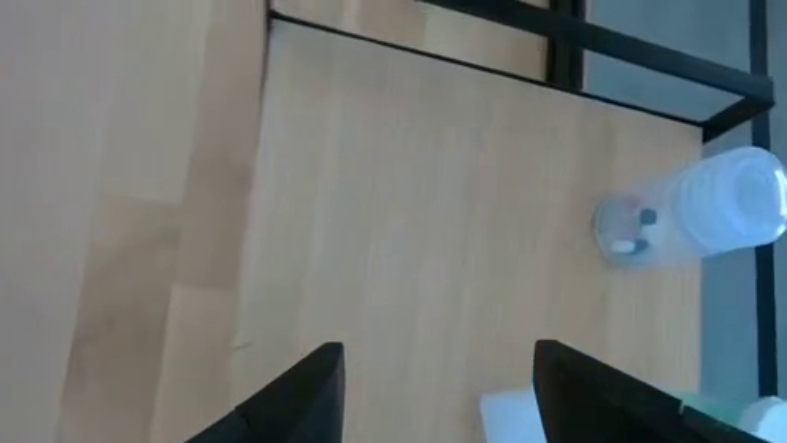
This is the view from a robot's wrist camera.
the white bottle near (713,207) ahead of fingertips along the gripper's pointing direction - 6.9 cm
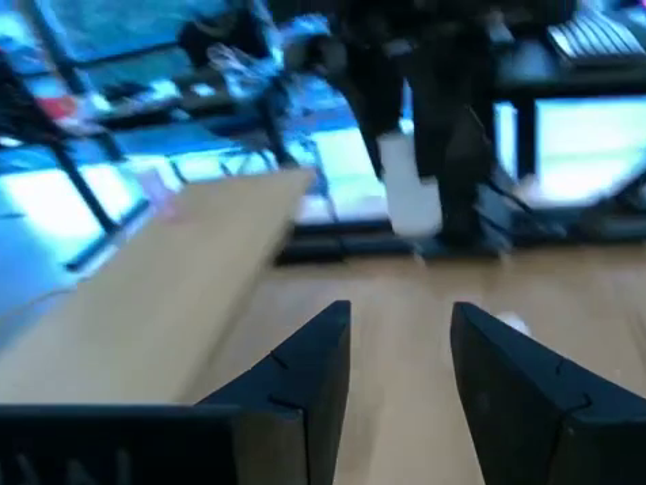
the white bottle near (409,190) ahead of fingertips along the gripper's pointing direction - 17.7 cm
